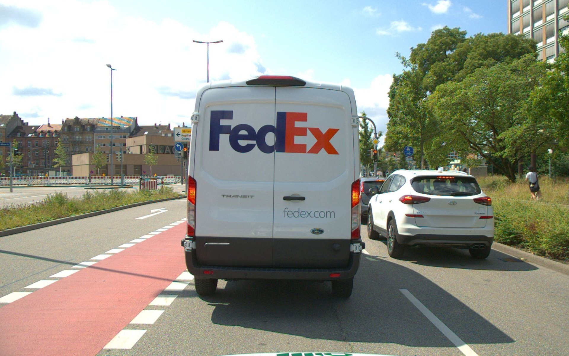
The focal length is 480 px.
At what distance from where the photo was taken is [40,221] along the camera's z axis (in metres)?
13.3

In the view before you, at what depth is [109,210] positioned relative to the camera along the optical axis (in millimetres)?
17567

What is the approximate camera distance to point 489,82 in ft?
98.7

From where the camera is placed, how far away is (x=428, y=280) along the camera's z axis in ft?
23.7

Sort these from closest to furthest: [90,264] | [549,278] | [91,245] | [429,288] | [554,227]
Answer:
[429,288]
[549,278]
[90,264]
[554,227]
[91,245]

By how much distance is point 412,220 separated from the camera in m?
8.63

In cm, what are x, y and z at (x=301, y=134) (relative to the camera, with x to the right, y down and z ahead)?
(14, -42, 520)

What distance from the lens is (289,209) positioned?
5.15 metres

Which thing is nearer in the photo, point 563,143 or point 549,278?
point 549,278

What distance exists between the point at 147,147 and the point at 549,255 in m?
76.4

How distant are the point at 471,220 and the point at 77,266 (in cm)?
678

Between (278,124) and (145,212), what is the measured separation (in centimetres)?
1427

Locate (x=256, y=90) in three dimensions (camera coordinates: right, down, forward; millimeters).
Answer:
(-360, -883, 5250)

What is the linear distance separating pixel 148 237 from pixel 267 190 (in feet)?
23.1

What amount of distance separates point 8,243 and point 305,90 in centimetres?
813

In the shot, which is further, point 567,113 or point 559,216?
point 567,113

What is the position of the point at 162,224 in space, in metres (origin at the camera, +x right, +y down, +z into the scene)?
(-3.77, 1.41, 14.26)

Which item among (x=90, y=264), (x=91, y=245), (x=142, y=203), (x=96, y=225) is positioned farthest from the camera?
(x=142, y=203)

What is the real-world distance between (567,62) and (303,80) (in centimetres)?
1607

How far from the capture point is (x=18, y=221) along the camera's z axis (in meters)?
12.4

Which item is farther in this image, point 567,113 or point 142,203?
point 142,203

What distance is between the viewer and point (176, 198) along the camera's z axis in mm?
27136

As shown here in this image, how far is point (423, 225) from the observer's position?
856cm
